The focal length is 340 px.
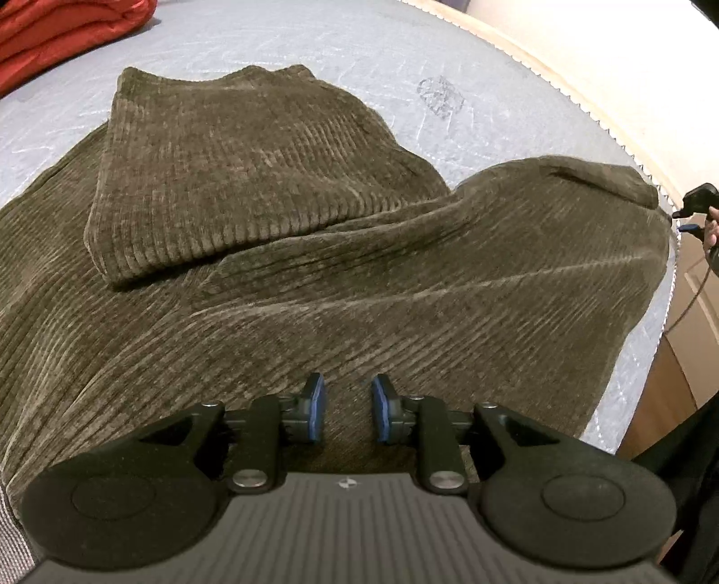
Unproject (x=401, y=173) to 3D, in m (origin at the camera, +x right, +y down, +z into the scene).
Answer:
(0.040, -0.099, 0.242)

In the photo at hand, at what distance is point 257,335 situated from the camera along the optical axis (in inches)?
6.44

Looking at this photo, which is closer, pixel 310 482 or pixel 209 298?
pixel 310 482

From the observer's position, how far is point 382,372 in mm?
173

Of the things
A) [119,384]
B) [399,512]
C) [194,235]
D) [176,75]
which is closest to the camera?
[399,512]

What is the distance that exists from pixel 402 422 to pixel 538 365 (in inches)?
5.74

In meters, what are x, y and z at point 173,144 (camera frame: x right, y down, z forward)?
(-0.140, -0.126, 0.219)

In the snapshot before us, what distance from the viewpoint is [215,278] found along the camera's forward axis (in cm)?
17.0

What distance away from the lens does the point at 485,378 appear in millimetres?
184

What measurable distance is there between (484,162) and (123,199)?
34.2 cm

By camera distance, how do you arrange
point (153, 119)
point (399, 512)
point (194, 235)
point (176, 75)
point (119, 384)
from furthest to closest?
point (176, 75)
point (153, 119)
point (194, 235)
point (119, 384)
point (399, 512)

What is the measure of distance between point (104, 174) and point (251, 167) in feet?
0.387

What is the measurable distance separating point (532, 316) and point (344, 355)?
5.39 inches

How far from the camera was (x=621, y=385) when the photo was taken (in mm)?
223

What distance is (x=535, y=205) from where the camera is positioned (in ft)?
0.941

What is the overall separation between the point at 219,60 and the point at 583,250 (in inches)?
20.07

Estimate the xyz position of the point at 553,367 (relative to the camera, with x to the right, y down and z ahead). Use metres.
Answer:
(0.141, 0.045, 0.198)

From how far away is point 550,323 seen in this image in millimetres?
212

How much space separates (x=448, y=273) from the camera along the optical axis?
217mm

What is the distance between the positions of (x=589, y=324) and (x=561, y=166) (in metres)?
0.234

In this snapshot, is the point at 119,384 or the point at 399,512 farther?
the point at 119,384

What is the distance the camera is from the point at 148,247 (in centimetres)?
16.3

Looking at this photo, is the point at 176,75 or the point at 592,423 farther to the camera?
the point at 176,75
